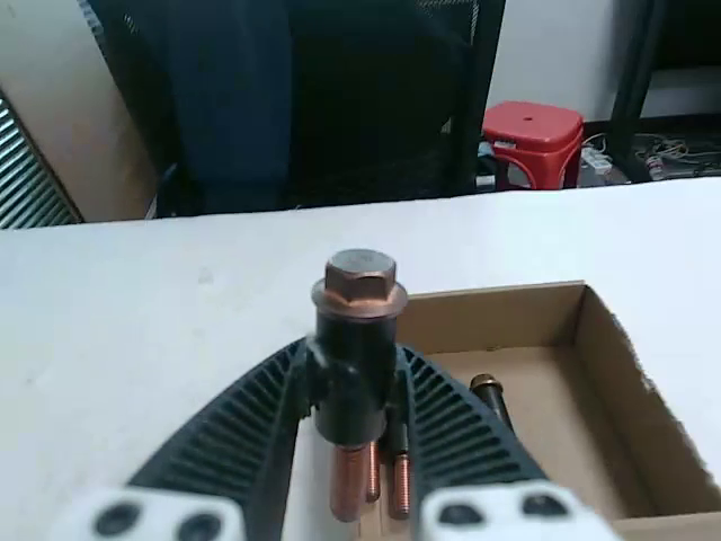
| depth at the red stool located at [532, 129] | 118 cm |
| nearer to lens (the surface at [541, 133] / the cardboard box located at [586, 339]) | the cardboard box located at [586, 339] |
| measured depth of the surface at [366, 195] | 68 cm |
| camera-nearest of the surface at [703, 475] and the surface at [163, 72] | the surface at [703, 475] |
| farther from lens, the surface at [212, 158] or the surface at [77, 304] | the surface at [212, 158] |
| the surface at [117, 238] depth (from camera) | 47 cm |
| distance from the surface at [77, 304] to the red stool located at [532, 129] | 104 cm |
